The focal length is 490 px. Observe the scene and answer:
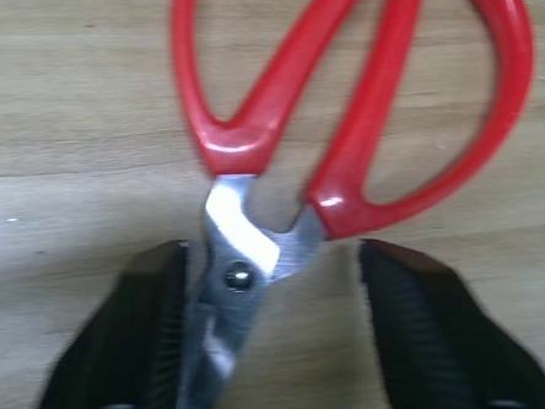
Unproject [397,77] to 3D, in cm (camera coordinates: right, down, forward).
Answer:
(2.8, -2.9, 11.4)

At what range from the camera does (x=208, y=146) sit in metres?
0.102

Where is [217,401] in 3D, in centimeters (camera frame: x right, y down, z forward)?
(-1.1, 3.8, 9.3)

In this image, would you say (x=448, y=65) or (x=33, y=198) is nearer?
(x=33, y=198)

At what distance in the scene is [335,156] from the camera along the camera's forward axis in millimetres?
108

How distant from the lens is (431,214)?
12.2 centimetres

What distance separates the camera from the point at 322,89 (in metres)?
0.118

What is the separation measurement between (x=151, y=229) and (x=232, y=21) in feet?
0.170

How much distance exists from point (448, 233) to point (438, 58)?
45 millimetres

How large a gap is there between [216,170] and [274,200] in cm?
1.6

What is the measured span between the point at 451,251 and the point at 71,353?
9.1cm

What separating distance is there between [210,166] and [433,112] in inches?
2.36

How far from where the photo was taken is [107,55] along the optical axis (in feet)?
0.346

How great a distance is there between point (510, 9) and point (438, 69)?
0.022 metres

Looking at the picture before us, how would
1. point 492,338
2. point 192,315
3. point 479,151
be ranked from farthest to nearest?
point 479,151
point 192,315
point 492,338

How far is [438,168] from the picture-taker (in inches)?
4.85

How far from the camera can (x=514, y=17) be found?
0.124 meters

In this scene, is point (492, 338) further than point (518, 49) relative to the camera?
No

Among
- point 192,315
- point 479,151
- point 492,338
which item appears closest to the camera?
point 492,338

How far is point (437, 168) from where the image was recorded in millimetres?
123

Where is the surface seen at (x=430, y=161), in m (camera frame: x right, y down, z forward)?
(0.039, -0.011, 0.123)

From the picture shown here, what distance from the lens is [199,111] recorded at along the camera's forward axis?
10.2 centimetres
